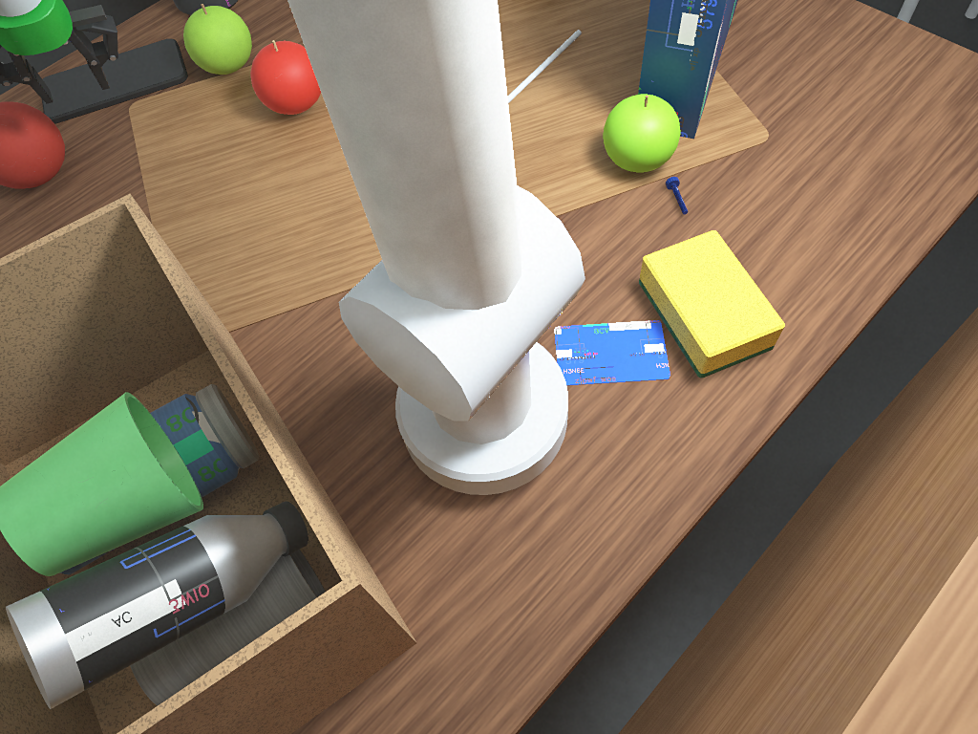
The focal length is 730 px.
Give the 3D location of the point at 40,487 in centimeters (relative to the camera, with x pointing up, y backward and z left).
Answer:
(-6.5, -39.3, 24.0)

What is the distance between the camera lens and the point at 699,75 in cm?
62.6

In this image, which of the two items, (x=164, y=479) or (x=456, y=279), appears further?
(x=164, y=479)

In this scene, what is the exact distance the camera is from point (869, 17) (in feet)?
2.471

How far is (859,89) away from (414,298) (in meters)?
0.566

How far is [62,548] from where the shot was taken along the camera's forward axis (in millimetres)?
396

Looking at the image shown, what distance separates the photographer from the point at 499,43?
28.2cm

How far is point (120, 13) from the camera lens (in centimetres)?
220.5

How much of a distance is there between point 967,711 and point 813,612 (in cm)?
16.2

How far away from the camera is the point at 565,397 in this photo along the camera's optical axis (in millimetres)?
530

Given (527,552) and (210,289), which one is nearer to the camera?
(527,552)

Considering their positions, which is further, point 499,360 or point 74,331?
point 74,331

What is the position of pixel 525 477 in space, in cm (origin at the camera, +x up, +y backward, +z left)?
(-7.8, -51.9, -2.6)

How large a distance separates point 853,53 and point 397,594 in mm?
669

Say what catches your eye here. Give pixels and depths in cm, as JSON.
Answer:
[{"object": "bottle", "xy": [148, 597], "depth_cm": 36.8}, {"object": "cup", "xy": [96, 490], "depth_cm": 39.3}]

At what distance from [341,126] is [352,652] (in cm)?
28.4

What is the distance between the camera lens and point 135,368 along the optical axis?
1.879 ft

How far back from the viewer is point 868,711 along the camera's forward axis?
0.517ft
